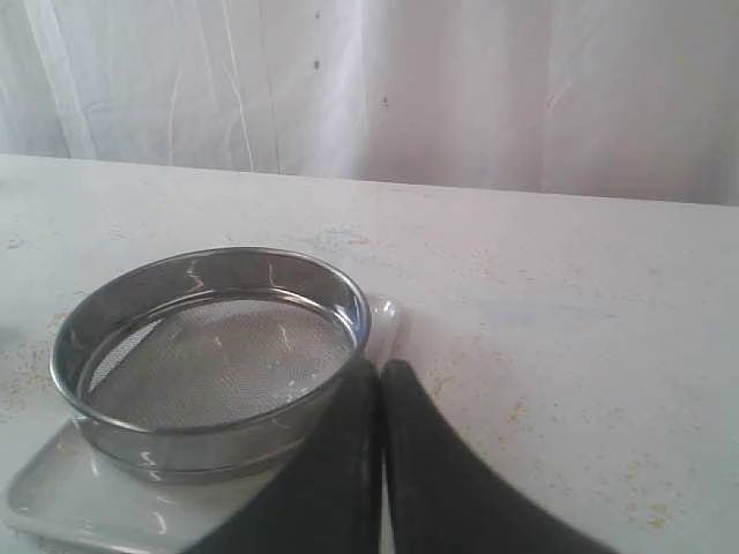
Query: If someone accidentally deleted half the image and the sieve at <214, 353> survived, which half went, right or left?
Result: Right.
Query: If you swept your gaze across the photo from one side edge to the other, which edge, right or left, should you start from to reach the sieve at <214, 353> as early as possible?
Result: Left.
